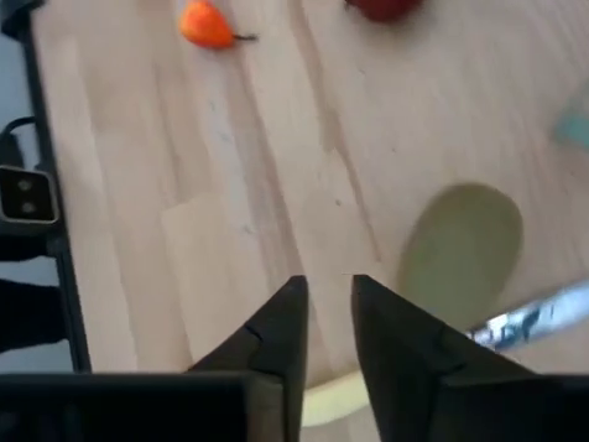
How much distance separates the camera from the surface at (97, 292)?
30.2 cm or so.
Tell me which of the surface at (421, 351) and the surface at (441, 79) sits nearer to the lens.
The surface at (421, 351), I think.
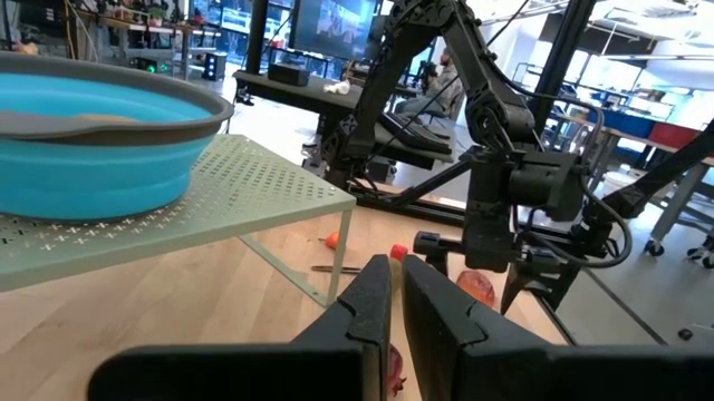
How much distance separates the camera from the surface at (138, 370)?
3.6 cm or so.
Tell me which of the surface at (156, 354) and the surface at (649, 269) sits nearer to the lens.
The surface at (156, 354), I think.
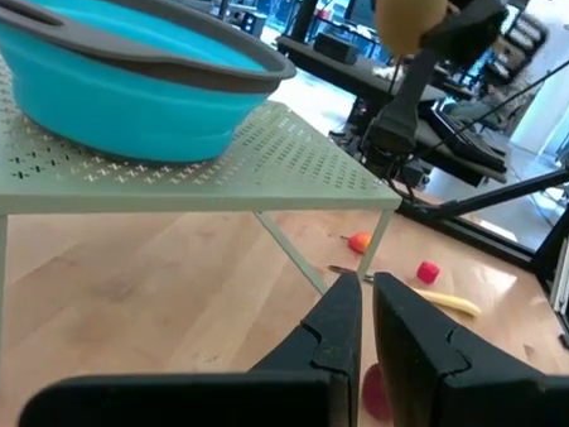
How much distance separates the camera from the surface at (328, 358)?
6.3 cm or so.
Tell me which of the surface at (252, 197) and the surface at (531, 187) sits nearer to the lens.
The surface at (252, 197), I think.
